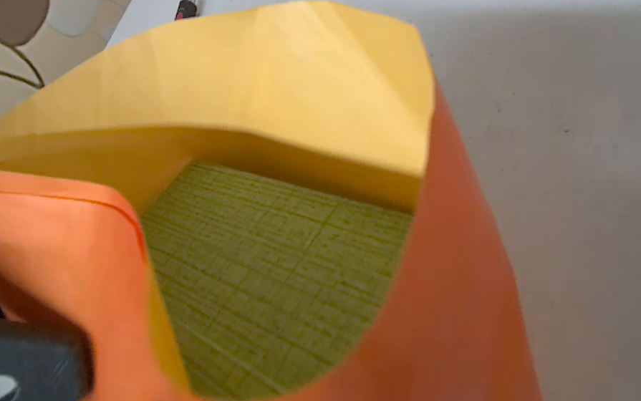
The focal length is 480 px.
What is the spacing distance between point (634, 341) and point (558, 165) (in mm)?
79

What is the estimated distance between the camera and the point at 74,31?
65.3 centimetres

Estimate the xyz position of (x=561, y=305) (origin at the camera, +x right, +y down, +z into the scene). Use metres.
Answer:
(0.103, 0.042, 0.204)

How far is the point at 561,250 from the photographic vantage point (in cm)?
21.2

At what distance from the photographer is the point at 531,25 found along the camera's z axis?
0.856 feet

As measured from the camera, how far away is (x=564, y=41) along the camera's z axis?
0.25 m

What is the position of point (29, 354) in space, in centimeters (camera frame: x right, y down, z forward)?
(-7.0, 3.5, 12.0)

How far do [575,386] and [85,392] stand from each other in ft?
0.58

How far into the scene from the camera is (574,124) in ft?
0.75

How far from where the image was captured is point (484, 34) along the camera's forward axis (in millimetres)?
278

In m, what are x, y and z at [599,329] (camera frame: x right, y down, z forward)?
(0.113, 0.048, 0.193)

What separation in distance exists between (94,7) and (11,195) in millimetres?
652

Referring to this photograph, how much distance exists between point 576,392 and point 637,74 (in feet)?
0.45

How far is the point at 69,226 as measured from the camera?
10.6 centimetres

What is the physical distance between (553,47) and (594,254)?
0.354 ft

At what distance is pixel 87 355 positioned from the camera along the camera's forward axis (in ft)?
0.41

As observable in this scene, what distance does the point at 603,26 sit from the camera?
0.776 feet

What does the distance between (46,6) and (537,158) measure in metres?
0.64
